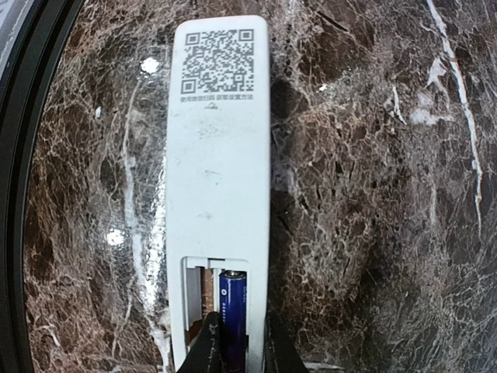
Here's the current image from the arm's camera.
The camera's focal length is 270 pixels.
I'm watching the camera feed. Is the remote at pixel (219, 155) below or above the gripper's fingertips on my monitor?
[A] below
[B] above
B
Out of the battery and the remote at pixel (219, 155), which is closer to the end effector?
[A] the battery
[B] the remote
A
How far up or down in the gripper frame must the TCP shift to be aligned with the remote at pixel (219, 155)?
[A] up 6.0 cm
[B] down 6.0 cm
A
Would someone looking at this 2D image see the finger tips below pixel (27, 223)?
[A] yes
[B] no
A
